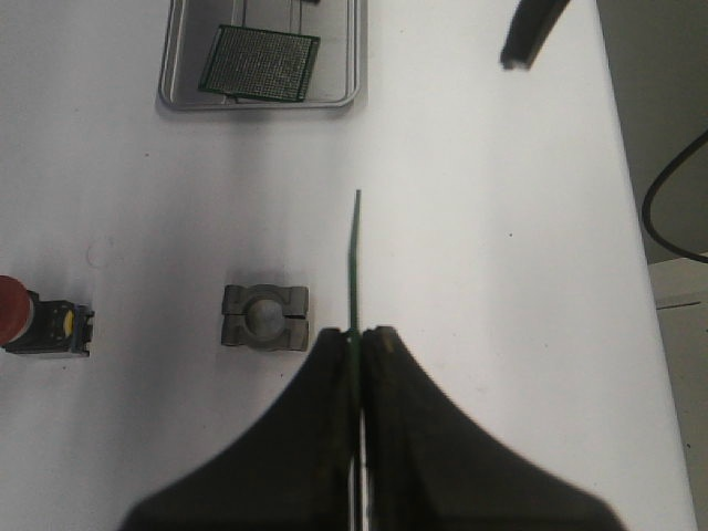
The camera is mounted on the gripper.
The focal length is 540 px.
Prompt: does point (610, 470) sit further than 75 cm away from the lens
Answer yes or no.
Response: no

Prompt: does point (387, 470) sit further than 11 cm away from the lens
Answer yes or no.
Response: no

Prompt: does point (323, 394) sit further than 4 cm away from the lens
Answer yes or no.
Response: yes

